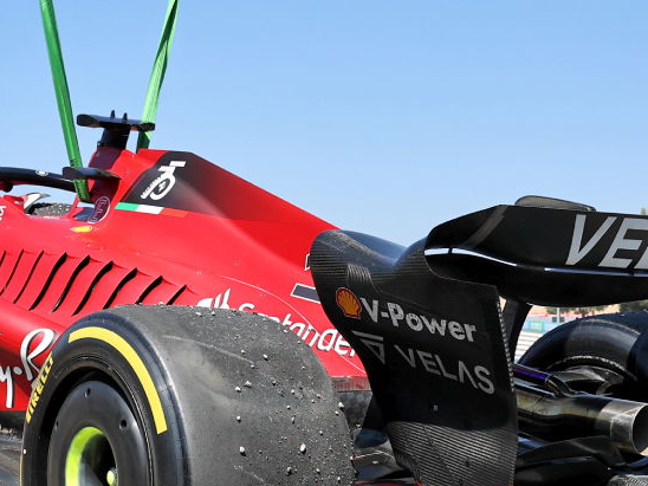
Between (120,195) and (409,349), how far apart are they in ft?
5.91

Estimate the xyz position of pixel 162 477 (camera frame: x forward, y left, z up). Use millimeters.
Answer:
(2378, 325, -471)

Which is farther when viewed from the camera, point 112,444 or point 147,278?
point 147,278

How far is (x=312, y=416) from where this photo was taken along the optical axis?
2519 mm

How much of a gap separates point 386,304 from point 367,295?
0.21ft

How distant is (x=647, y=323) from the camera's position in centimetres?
388

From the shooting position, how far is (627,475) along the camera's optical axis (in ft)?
9.57

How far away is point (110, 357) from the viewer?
2.57 meters

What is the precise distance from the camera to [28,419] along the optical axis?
9.47 feet

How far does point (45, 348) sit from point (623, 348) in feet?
6.03

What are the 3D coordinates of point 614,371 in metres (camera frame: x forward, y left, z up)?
(3.76, -0.90, -0.40)

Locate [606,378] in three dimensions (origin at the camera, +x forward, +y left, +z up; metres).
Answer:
(3.77, -0.88, -0.43)

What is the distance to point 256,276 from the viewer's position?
372cm

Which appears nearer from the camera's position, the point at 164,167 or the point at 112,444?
the point at 112,444

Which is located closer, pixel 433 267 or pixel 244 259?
pixel 433 267

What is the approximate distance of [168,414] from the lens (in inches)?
94.3

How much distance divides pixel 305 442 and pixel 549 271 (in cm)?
63

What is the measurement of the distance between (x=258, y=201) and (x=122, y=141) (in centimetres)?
90

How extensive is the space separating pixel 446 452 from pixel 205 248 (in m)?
1.41

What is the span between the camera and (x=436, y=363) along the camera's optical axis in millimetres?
2636

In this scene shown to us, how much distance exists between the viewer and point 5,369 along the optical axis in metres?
3.98
